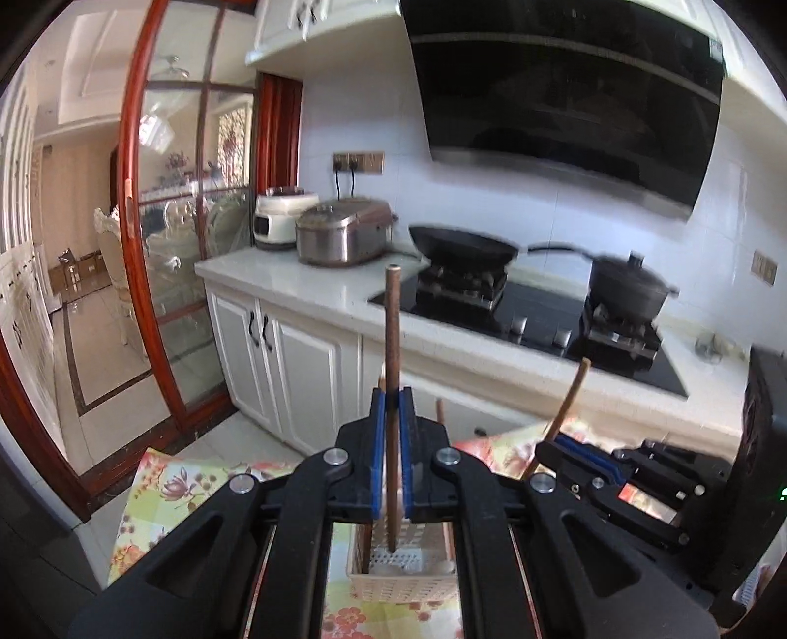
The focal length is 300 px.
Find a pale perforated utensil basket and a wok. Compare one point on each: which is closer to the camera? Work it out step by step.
Pale perforated utensil basket: at (422, 549), depth: about 28.4 cm
Wok: at (463, 251), depth: about 67.0 cm
Comparison: 28.4 < 67.0
Closer: pale perforated utensil basket
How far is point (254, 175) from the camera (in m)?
1.233
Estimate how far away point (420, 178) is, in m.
1.058
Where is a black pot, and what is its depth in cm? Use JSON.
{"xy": [632, 291], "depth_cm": 52.9}
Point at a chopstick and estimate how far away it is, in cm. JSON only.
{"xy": [583, 369], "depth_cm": 13.6}
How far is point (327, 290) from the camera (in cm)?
78.5
